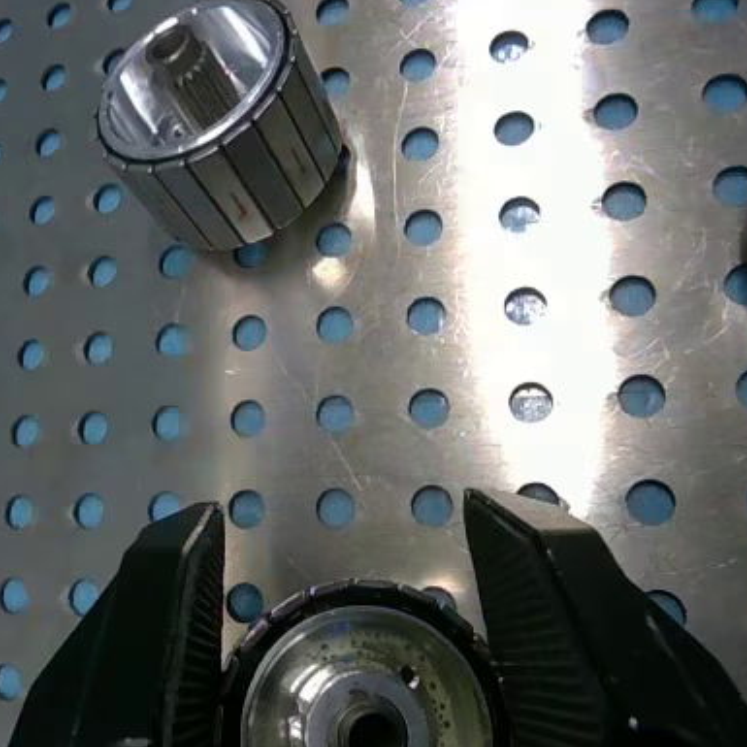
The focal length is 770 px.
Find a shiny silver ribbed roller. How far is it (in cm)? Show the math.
Location: (218, 121)
Opposite edges: (167, 20), (268, 236)
Size in pixels = √((268 − 167)² + (236 − 20)²) = 238 px
True size ≈ 4.1 cm
Distance = focal length × true size / size in pixels = 770 × 4.1 / 238 = 13.3 cm
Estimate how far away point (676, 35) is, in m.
0.13
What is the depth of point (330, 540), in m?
0.13
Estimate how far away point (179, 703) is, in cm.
7.3
